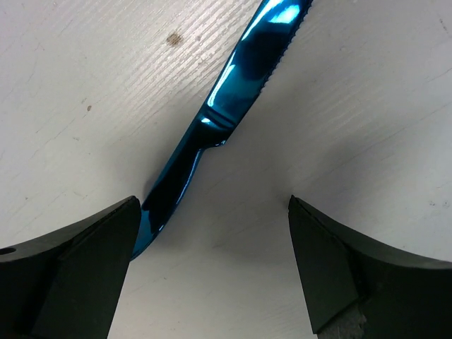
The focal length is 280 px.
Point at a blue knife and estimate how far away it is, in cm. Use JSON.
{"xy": [258, 52], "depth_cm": 11.9}
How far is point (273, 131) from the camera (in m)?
0.135
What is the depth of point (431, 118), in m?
0.126
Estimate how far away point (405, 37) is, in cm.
11.4
